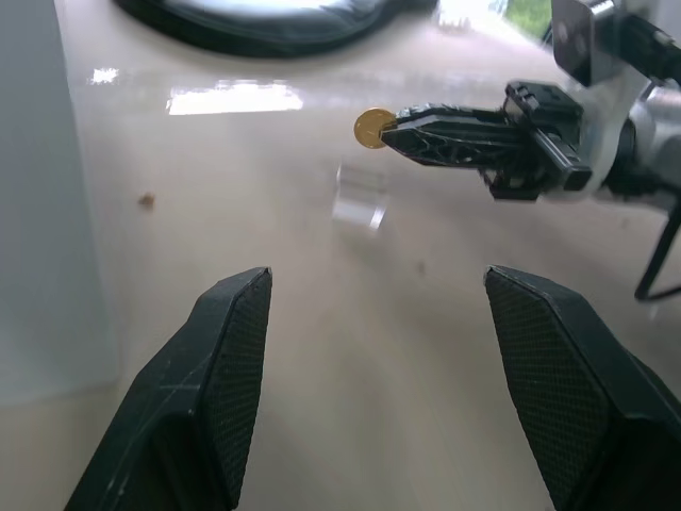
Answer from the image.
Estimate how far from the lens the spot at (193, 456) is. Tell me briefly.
In camera coordinates, the spot at (193, 456) has a depth of 6.0 cm.

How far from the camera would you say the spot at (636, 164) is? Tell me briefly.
The camera sees the spot at (636, 164) at a depth of 23.0 cm.

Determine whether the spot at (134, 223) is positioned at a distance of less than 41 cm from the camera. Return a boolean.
true

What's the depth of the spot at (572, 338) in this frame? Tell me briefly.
Seen from the camera, the spot at (572, 338) lies at a depth of 6.7 cm.

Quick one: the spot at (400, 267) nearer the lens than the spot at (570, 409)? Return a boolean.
false

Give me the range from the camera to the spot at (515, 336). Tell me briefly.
From the viewpoint of this photo, the spot at (515, 336) is 8.6 cm away.

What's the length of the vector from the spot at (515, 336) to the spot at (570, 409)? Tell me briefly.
Going straight from the spot at (515, 336) to the spot at (570, 409) covers 2.1 cm.

